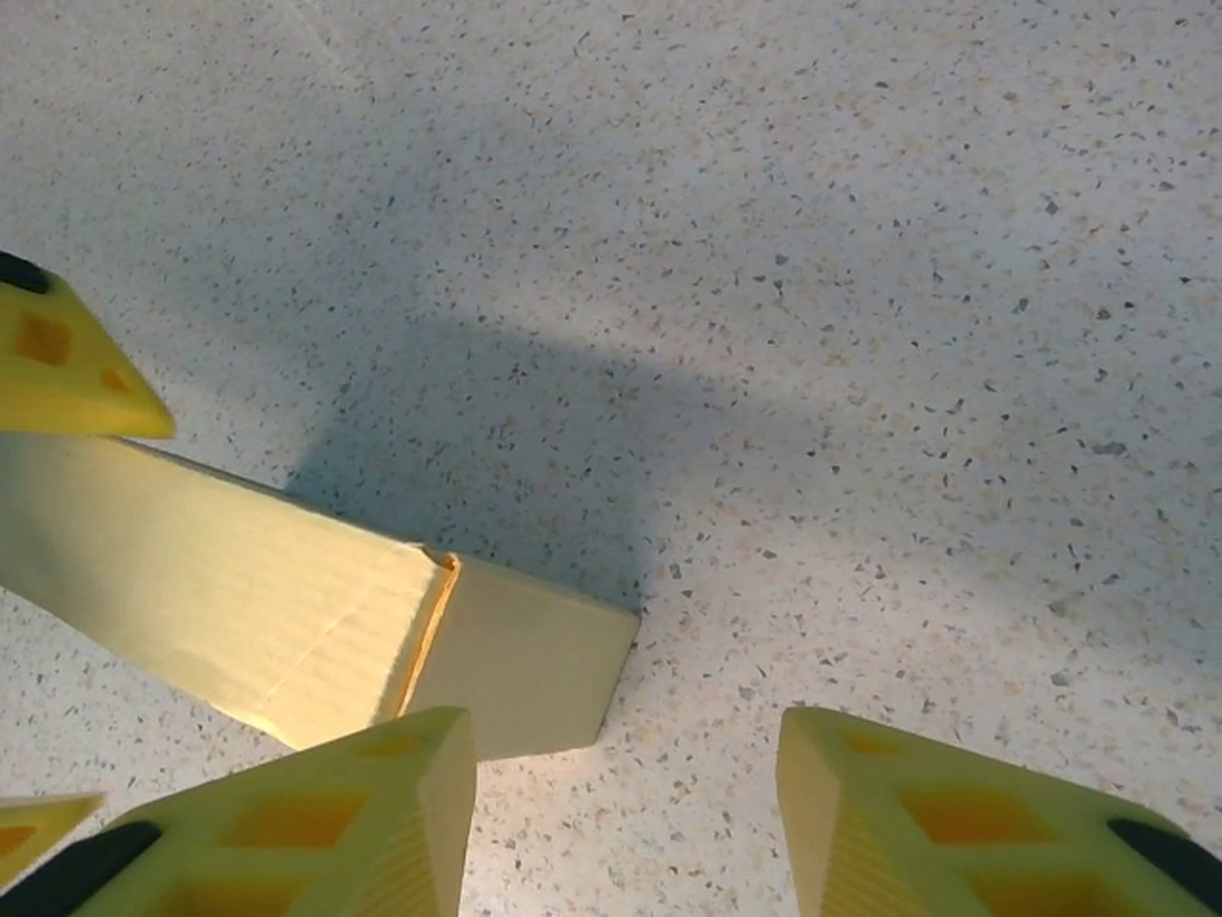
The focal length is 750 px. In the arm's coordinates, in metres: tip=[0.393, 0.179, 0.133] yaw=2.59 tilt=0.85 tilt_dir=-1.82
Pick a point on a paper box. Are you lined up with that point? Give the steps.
Paper box: pixel (247, 591)
Spot straight below the gripper: (772, 735)
Error right in the picture ≈ -0.086 m
Error up in the picture ≈ 0.028 m
Picture right, in the arm's axes = (cos(yaw), sin(yaw)) = (cos(2.59), sin(2.59)) = (-0.852, 0.524)
Picture up, in the arm's axes = (-sin(yaw), cos(yaw)) = (-0.524, -0.852)
Move = error right × picture right + error up × picture up = -0.086 × (-0.852, 0.524) + 0.028 × (-0.524, -0.852) = (0.059, -0.069) m
New position = tip + move = (0.393, 0.179) + (0.059, -0.069) = (0.452, 0.110) m
Length of the move = √(0.059² + (-0.069)²) = 0.091 m
Lined up (within 0.02 m)? 0.091 ≥ 0.02, so no
